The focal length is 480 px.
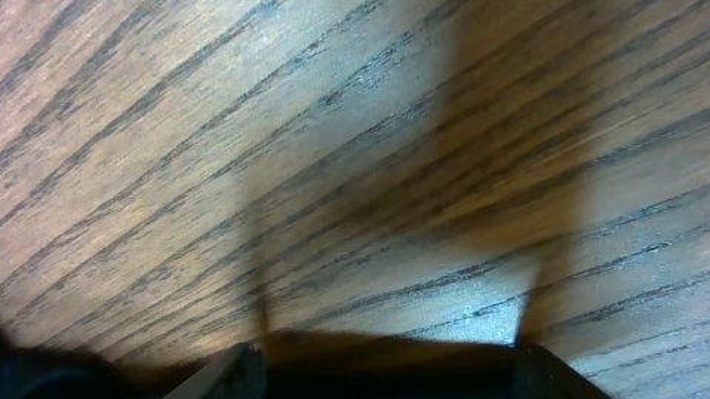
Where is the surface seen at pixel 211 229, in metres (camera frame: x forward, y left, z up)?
(0.098, 0.028, -0.006)

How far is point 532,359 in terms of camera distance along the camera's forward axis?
3.30 inches

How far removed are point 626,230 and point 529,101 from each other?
0.03m

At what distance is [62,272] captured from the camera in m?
0.11

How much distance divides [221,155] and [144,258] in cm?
3.1

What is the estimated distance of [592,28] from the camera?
7.0cm

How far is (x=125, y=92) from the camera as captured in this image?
0.295ft

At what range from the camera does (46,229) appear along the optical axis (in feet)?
0.35

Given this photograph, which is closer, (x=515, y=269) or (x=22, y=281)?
(x=515, y=269)

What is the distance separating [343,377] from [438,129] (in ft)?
0.19

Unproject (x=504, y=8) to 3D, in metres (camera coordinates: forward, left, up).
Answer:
(0.071, -0.023, 0.029)

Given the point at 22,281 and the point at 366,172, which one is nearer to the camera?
the point at 366,172

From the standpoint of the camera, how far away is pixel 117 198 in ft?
0.33

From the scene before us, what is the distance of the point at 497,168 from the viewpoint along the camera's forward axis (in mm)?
81

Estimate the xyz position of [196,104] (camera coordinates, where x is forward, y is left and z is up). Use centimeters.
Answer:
(8.8, 2.8, 1.7)

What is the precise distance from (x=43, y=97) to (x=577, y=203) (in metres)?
0.10

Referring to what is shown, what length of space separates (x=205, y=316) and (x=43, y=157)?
45mm

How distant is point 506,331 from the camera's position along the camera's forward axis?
0.09m

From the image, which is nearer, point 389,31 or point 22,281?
point 389,31

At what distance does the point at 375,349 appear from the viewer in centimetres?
10.1

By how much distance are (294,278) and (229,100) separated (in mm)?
37
